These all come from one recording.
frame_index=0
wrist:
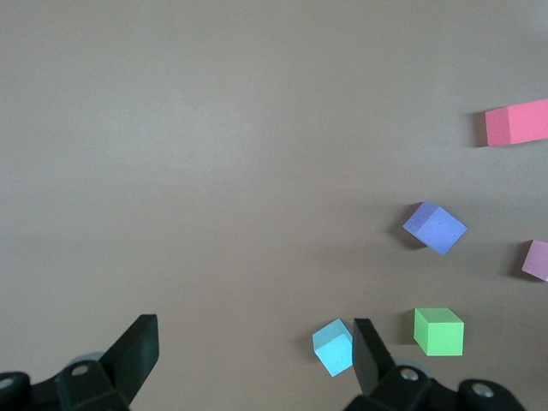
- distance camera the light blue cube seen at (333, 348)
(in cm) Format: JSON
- {"result_cm": 56.9}
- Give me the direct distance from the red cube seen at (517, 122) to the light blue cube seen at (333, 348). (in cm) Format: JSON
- {"result_cm": 46.9}
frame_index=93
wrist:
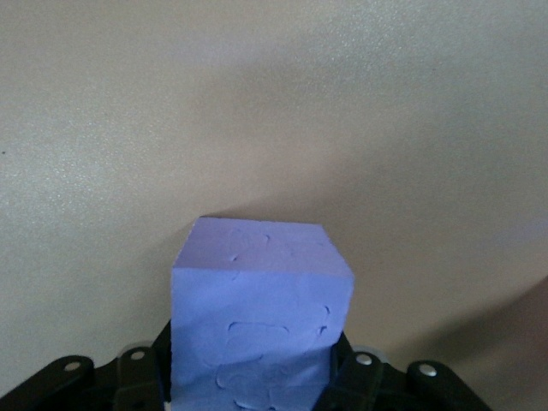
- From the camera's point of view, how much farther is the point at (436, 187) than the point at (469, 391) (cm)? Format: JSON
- {"result_cm": 7.6}
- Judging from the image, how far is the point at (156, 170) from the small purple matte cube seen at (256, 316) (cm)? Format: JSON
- {"result_cm": 8.3}
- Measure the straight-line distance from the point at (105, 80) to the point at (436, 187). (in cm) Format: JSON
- {"result_cm": 16.7}
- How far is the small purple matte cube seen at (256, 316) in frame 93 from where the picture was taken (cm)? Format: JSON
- {"result_cm": 11.8}
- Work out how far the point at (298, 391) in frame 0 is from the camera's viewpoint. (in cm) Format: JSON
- {"result_cm": 64.7}
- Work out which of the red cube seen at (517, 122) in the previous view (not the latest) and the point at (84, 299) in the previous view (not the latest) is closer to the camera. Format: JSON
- {"result": "red cube seen at (517, 122) in the previous view (not the latest)"}
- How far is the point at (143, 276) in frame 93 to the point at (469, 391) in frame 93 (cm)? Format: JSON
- {"result_cm": 14.3}
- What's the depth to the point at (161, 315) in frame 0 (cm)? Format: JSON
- {"result_cm": 63.5}
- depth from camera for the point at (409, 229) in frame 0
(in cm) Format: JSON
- {"result_cm": 56.7}
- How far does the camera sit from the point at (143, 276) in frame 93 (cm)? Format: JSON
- {"result_cm": 16.6}
